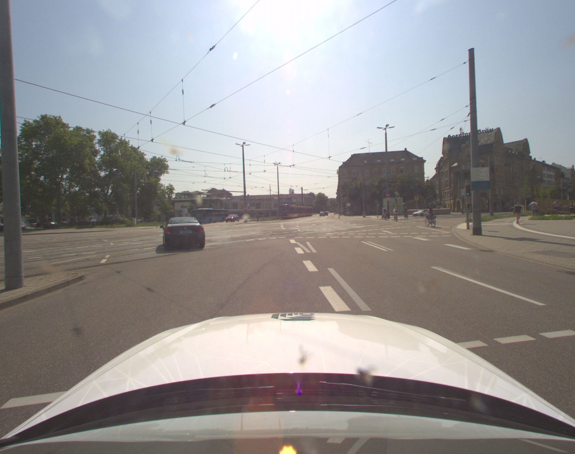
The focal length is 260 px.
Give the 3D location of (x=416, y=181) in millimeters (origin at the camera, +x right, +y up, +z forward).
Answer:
(34019, 11920, 69167)

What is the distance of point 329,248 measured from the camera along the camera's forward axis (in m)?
11.0

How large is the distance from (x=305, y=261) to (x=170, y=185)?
229 feet

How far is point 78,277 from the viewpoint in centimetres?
622

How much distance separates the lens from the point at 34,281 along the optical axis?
577 cm

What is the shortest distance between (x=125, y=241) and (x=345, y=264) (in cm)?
1446

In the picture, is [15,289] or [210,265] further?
[210,265]

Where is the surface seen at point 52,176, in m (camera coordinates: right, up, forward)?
(-43.49, 9.27, 48.65)

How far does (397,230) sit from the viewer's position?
18.6m

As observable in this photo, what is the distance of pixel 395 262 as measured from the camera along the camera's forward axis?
804cm

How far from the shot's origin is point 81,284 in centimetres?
592

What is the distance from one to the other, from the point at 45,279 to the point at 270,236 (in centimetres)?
1150

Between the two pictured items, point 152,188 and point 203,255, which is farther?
point 152,188

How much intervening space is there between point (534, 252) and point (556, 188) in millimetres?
55936

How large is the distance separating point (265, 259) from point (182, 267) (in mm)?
2534

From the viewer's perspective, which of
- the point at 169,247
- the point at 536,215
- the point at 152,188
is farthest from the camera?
the point at 152,188

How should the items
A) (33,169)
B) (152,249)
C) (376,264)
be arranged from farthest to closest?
1. (33,169)
2. (152,249)
3. (376,264)

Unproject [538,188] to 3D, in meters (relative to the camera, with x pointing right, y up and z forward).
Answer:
(41.54, 6.28, 43.25)

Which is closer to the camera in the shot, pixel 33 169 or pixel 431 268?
pixel 431 268

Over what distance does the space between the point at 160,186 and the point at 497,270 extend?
71.7 metres

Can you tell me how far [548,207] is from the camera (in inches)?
1221

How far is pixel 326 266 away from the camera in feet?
24.9

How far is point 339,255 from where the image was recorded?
9367 mm
